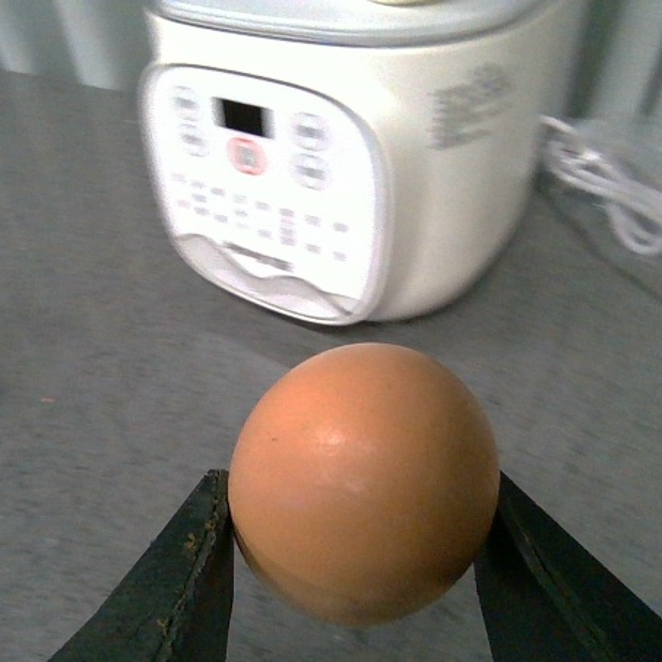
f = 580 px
the egg located at (366, 474) grasp width = 4.1 centimetres
